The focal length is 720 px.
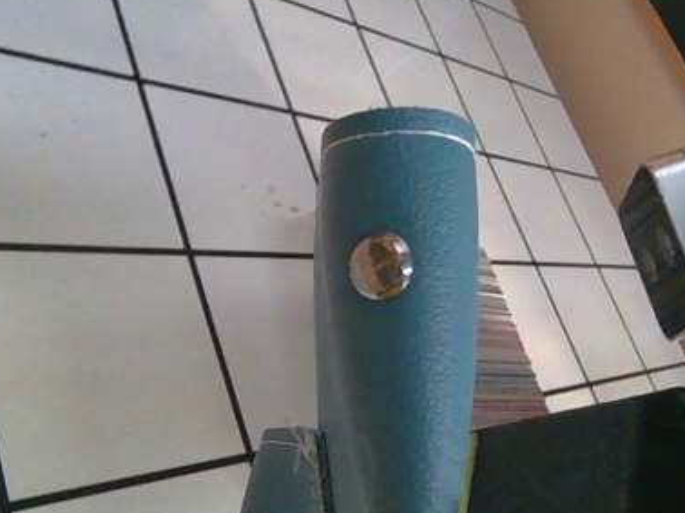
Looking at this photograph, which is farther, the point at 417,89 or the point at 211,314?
the point at 417,89

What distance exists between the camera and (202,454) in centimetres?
28.9

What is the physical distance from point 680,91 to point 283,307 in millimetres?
546

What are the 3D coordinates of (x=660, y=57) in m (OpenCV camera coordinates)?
(0.324, -0.203, 0.731)

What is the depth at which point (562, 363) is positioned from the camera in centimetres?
49.7

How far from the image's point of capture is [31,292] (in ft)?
0.923

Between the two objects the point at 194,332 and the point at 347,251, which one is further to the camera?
the point at 194,332

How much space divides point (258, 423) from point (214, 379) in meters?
0.027

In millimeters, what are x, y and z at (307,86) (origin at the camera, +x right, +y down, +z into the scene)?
(-22, -107, 469)

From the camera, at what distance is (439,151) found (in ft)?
0.250

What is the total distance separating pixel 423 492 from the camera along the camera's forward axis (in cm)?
6.9

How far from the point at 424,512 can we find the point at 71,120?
0.310m

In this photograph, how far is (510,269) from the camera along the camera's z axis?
515 mm

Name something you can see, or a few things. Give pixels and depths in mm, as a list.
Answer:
- card holder [386, 414]: 71 mm
- credit cards [506, 350]: 358 mm

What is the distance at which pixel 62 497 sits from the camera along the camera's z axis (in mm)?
247

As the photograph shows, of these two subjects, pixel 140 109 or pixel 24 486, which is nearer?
pixel 24 486

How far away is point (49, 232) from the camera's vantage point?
0.982ft

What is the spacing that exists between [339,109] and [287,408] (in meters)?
0.225
